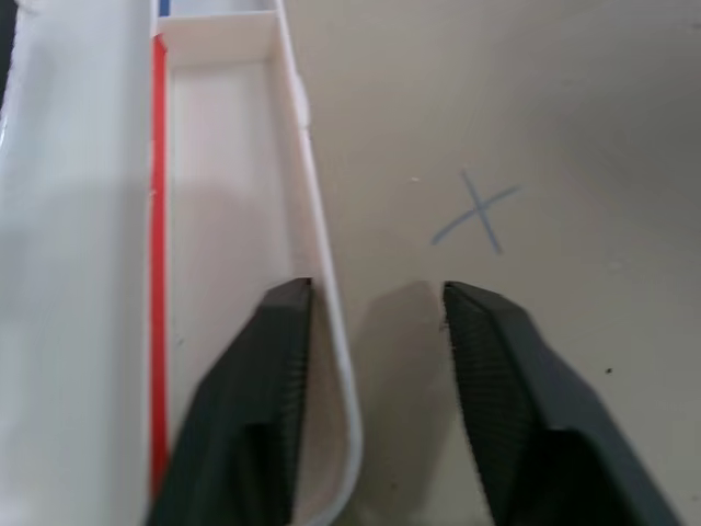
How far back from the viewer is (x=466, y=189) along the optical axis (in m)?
0.131

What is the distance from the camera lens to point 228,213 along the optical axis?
125mm

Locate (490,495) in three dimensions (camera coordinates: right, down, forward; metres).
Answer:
(0.028, 0.046, 0.084)

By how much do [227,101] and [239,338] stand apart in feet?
0.328

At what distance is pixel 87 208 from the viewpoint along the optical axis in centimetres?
12.8

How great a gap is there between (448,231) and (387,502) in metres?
0.072

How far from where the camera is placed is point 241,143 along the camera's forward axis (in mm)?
138

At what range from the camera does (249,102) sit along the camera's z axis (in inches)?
5.71

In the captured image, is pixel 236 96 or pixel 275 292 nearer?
pixel 275 292

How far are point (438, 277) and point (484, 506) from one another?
0.180 feet

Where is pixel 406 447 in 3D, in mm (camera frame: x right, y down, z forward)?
(13, 40, 95)

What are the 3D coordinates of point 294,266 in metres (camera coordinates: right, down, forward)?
(-0.015, 0.001, 0.121)

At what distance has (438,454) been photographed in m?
0.094

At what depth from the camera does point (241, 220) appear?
0.125 metres

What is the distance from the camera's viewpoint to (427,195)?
0.129 metres

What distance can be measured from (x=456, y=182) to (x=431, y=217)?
16 millimetres

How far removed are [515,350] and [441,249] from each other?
0.173ft

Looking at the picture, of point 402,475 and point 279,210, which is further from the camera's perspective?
point 279,210

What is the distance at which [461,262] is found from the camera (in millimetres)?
120

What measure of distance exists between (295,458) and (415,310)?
0.049m

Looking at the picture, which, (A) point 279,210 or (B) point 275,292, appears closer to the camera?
(B) point 275,292
